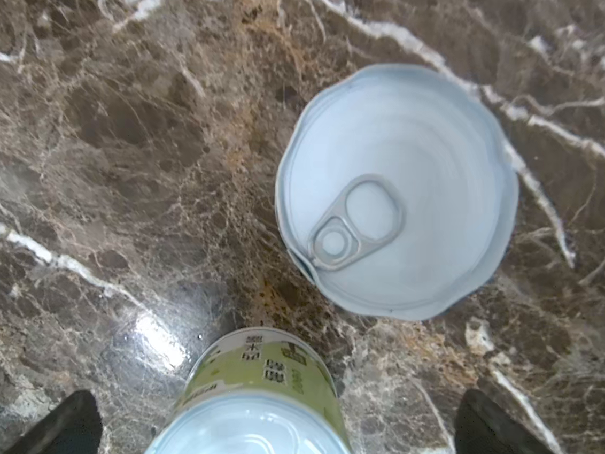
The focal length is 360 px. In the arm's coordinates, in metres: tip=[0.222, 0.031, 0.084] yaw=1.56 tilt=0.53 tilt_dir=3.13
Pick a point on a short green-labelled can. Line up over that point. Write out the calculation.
Short green-labelled can: pixel (248, 443)
Going straight down, the gripper lands at: (271, 381)
Offset right in the image ~ -0.007 m
Offset up in the image ~ -0.016 m
Image right, in the arm's axes = (cos(yaw), sin(yaw)) = (cos(1.56), sin(1.56)) = (0.011, 1.000)
Image up, in the arm's axes = (-sin(yaw), cos(yaw)) = (-1.000, 0.011)
Move = offset right * image right + offset up * image up = -0.007 * (0.011, 1.000) + (-0.016) * (-1.000, 0.011) = (0.016, -0.007) m
New position = tip + move = (0.222, 0.031) + (0.016, -0.007) = (0.238, 0.024) m
Distance to move = sqrt(0.016**2 + (-0.007)**2) = 0.017 m
Lined up already (within 0.02 m)? 0.017 < 0.02, so yes
